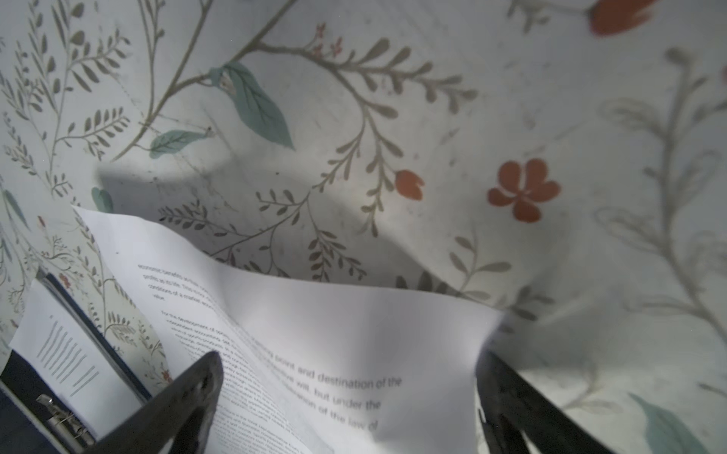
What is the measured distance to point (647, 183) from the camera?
0.061m

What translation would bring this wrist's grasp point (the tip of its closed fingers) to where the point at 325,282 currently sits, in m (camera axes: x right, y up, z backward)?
(-0.010, 0.026, -0.014)

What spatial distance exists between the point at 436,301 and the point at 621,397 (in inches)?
2.42

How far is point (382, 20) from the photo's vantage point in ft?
0.227

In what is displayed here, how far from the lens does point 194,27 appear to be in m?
0.090

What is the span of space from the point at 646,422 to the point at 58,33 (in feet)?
0.873

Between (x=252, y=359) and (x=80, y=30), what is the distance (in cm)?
16.3

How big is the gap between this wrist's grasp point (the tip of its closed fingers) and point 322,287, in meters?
0.029

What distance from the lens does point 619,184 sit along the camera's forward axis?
2.48 inches

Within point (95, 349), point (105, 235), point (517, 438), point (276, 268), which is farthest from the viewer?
point (95, 349)

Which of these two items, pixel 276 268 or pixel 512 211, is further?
pixel 276 268

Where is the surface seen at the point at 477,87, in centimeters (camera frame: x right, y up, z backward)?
(3.3, 3.3, -6.7)

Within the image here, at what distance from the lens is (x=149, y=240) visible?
0.133 metres

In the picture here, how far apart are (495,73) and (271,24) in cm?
6.7

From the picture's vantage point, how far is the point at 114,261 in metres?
0.157

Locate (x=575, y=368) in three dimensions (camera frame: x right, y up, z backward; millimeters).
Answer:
(73, -45, -83)

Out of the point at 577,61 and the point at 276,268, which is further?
the point at 276,268

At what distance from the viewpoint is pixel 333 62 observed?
0.077m

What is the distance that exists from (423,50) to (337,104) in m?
0.028

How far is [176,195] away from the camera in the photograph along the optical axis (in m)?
0.123

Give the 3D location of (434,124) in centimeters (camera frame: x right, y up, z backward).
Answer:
(2.4, 2.6, -7.3)

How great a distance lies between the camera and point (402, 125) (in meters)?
0.076

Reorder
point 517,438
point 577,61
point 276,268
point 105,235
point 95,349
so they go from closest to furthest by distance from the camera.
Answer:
point 577,61
point 517,438
point 276,268
point 105,235
point 95,349

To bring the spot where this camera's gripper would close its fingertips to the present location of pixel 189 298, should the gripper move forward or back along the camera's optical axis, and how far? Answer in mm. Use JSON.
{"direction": "forward", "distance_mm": 46}

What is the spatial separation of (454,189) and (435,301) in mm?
39

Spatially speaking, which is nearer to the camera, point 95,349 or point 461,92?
point 461,92

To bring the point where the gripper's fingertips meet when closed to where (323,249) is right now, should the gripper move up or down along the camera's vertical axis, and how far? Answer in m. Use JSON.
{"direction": "up", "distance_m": 0.040}
